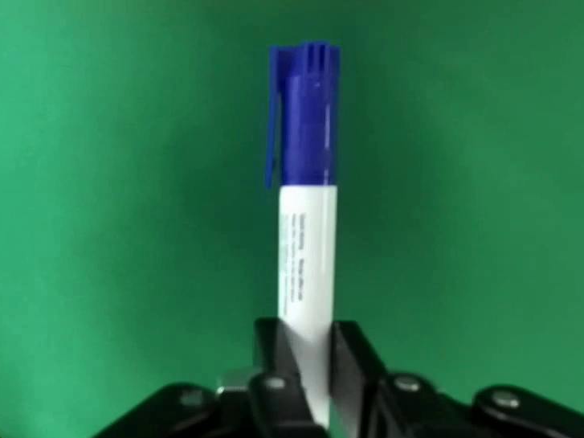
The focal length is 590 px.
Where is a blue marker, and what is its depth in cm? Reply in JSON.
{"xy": [303, 65], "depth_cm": 15.9}
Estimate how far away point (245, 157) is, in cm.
22.9
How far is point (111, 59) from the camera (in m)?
0.224
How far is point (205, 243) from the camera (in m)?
0.231
